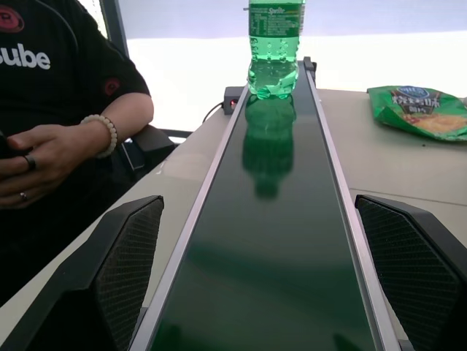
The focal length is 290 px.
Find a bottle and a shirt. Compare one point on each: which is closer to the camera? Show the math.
Bottle: pixel (276, 20), depth ~ 31.2 cm
Shirt: pixel (62, 72), depth ~ 57.4 cm
Comparison: 31.2 < 57.4
Closer to the camera: bottle
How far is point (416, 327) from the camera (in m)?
0.070
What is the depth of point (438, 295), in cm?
6.2
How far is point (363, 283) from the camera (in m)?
0.121
